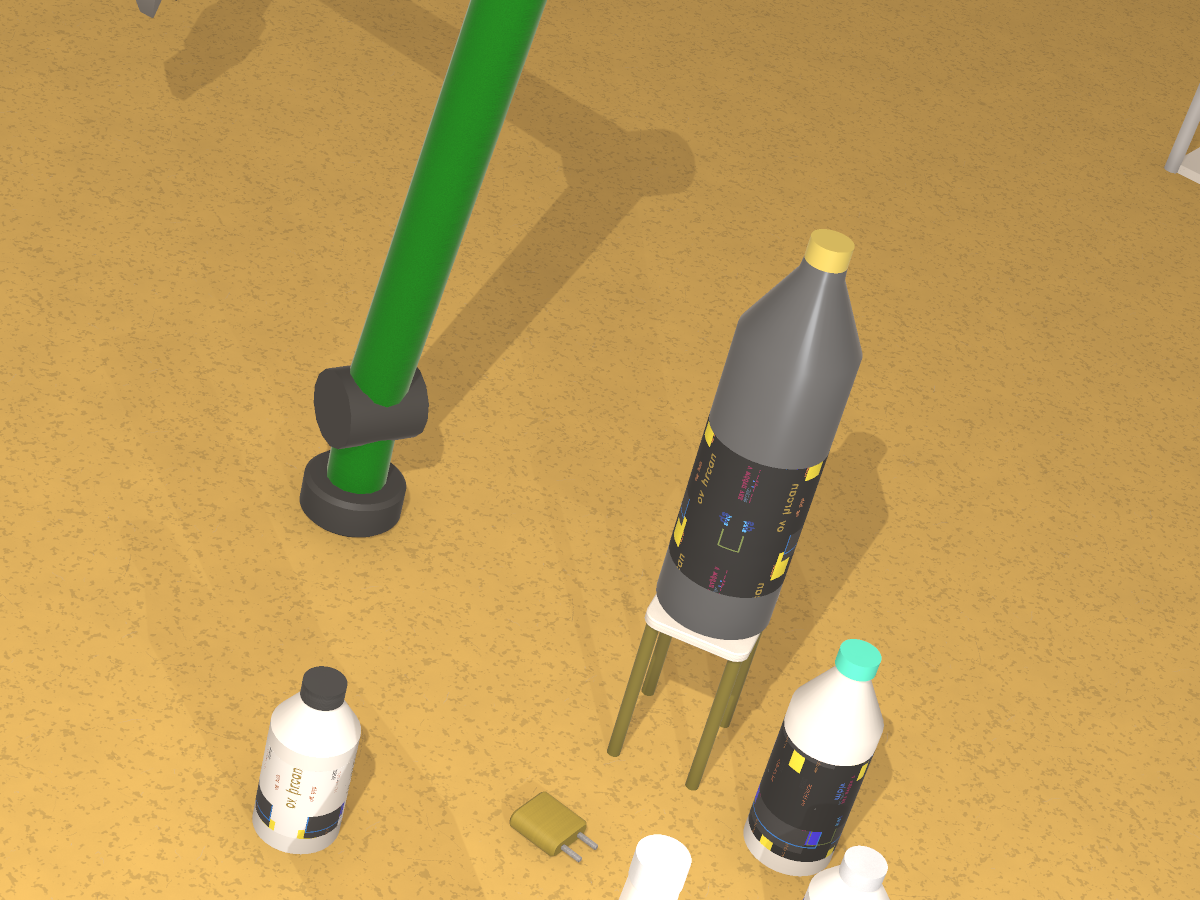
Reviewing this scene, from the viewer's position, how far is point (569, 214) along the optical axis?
2.329 m

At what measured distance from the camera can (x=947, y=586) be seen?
1918mm

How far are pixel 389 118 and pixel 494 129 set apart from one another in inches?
35.40

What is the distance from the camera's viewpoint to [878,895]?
142.9 cm

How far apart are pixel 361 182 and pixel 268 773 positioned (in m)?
0.969

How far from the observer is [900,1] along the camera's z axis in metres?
3.086

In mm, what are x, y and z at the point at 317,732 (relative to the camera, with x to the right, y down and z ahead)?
(-188, 188, 1427)

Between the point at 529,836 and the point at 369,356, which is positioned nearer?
the point at 529,836

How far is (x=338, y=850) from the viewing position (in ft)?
4.889

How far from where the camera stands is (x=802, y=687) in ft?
5.022

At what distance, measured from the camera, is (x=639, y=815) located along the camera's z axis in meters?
1.587

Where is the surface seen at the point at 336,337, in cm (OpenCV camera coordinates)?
(-24.9, -10.6, 202.3)

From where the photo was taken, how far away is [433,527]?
5.960 feet

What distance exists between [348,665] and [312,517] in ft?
0.573

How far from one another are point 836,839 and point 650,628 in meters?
0.206

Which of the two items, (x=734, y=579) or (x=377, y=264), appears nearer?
(x=734, y=579)

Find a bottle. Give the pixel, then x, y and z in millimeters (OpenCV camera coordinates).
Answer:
(307, 765), at (-195, 211, 1432)

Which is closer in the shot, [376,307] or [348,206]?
[376,307]
